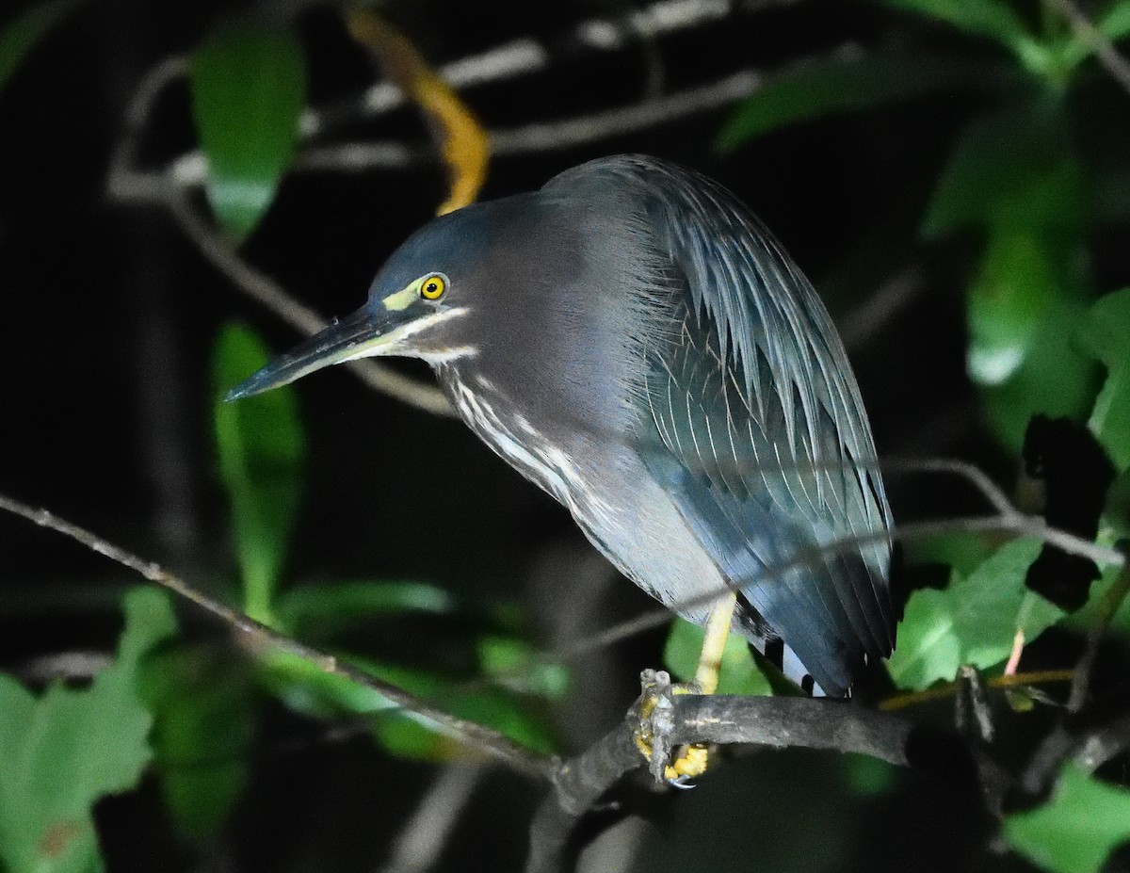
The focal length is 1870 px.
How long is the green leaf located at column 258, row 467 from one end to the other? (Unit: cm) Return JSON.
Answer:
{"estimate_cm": 11.1}
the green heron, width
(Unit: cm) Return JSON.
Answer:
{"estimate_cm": 10.5}
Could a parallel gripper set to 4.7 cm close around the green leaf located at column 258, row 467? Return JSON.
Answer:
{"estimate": true}
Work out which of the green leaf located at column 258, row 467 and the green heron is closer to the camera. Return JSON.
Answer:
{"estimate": "green heron"}
